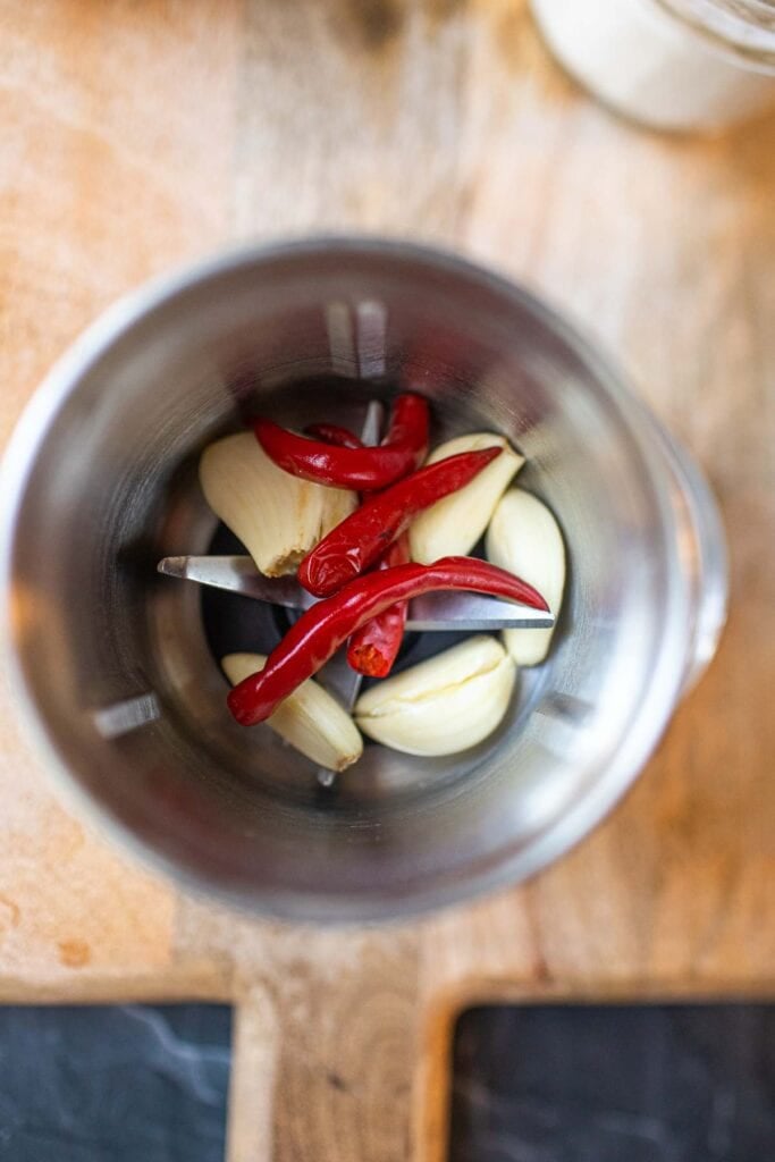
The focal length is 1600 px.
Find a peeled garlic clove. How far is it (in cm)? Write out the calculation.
Location: (531, 563)
Edge pixels: (520, 488), (536, 663)
Span in pixels = √((536 - 520)² + (663 - 488)²) = 176 px
Actual span ≈ 2.8 cm
Depth = focal length × actual span / span in pixels = 1600 × 2.8 / 176 = 25.5 cm
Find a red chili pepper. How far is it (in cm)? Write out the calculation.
Location: (354, 615)
Edge pixels: (229, 691), (487, 562)
Span in pixels = √((487 - 229)² + (691 - 562)²) = 288 px
Actual span ≈ 4.5 cm
Depth = focal length × actual span / span in pixels = 1600 × 4.5 / 288 = 25.0 cm
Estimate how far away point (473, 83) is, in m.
0.28
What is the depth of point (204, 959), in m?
0.27
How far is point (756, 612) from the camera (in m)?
0.28
